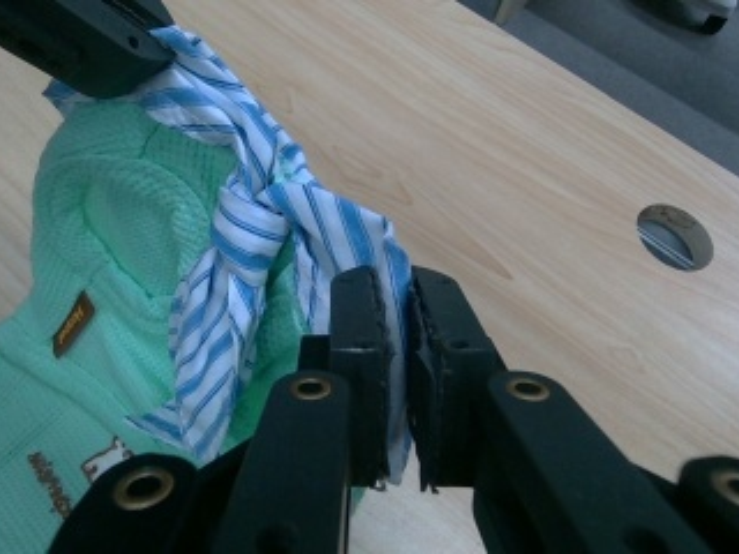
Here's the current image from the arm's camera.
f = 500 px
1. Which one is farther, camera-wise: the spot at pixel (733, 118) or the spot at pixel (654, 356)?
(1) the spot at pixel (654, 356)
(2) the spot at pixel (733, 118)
(2)
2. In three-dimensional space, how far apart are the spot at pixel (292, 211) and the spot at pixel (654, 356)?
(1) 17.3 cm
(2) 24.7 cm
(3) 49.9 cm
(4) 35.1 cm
(2)
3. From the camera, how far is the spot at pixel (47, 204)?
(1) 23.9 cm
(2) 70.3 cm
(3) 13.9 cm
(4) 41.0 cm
(3)
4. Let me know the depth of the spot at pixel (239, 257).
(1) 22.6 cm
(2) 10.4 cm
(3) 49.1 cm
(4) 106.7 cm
(2)
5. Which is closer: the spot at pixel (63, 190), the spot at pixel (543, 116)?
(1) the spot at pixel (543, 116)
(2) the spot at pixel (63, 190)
(2)
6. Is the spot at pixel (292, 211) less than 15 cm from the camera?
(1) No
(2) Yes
(2)
